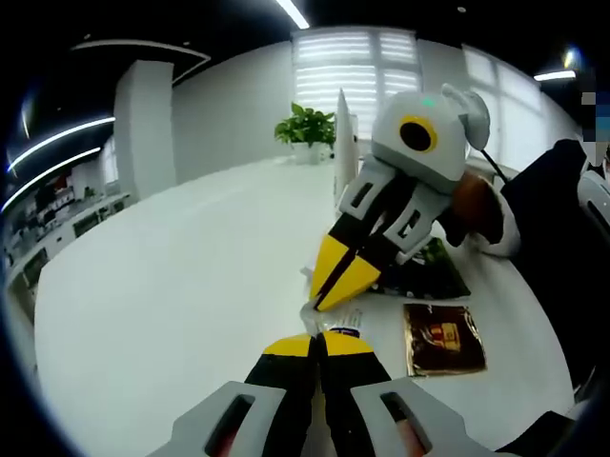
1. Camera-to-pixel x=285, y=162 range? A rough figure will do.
1.2 m
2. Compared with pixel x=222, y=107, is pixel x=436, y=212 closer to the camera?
Yes
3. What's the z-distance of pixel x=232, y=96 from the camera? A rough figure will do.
2.1 m
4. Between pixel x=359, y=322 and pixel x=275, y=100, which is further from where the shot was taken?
Pixel x=275, y=100
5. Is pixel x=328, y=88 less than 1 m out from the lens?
No
